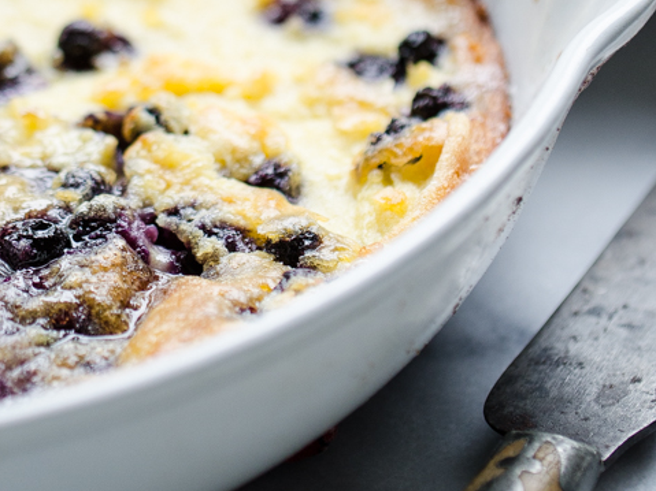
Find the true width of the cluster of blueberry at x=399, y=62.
2.4 centimetres
